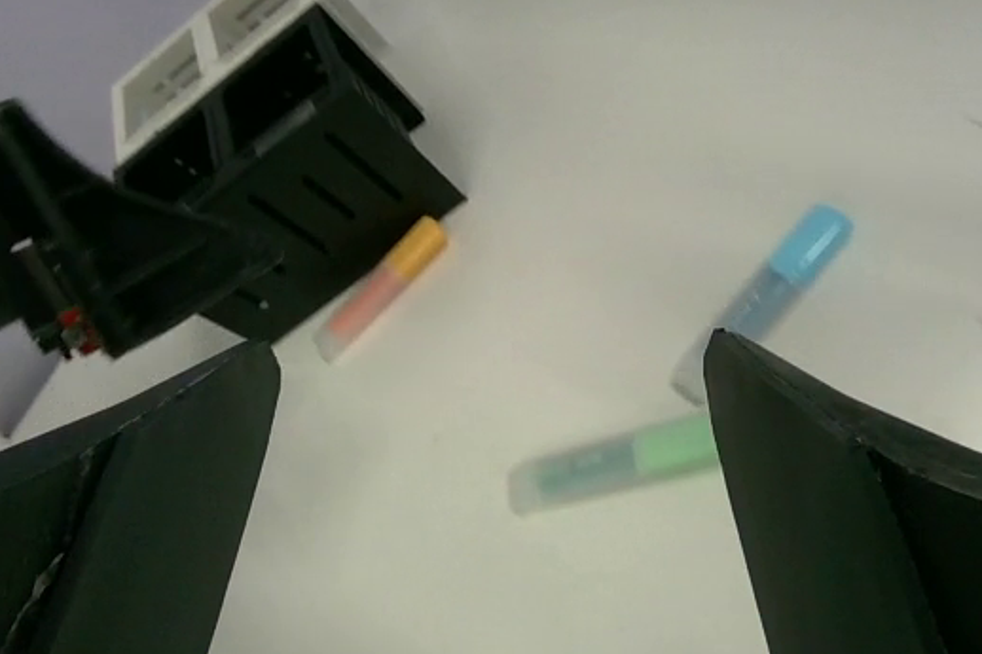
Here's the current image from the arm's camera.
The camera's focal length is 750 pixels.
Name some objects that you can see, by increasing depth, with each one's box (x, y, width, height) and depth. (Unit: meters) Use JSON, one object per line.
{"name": "blue capped tube", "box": [673, 205, 180, 201], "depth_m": 0.366}
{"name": "orange capped tube", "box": [315, 216, 132, 146], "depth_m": 0.498}

